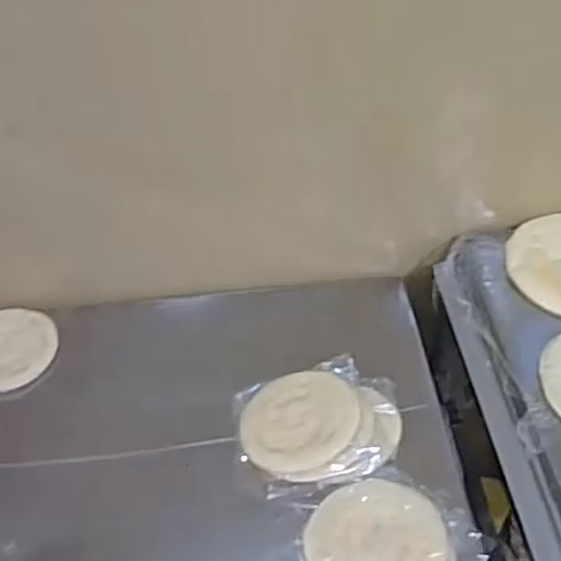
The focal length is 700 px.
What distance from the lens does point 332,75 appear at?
35.45 inches

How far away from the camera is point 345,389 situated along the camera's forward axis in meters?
0.898

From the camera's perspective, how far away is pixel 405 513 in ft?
2.477

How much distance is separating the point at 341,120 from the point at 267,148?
0.102 m

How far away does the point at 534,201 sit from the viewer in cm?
104.9

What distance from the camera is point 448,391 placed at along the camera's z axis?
1134 millimetres

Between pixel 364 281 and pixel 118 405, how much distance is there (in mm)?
435

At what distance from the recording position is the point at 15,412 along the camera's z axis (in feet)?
3.188

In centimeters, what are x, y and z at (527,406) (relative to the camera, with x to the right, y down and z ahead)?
(29.1, 14.9, 82.5)

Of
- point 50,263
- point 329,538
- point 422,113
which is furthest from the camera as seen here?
point 50,263

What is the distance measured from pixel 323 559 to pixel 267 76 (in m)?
0.576

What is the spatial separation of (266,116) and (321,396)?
36.6 centimetres

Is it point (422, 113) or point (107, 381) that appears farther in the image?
point (107, 381)

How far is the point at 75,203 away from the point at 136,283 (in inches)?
5.91

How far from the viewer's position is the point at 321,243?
1.063 m

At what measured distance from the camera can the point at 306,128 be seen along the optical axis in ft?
3.086

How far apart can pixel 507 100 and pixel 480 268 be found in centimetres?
22.4

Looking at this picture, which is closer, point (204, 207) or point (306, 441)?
point (306, 441)

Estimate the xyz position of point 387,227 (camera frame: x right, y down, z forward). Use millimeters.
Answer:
(160, -78, 1066)

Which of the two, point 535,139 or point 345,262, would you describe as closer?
point 535,139

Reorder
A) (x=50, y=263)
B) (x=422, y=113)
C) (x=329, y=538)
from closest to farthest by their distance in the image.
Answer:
(x=329, y=538) → (x=422, y=113) → (x=50, y=263)

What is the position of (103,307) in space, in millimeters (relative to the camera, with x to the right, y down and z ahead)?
(-272, 42, 1077)

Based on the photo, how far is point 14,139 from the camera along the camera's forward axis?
956 mm
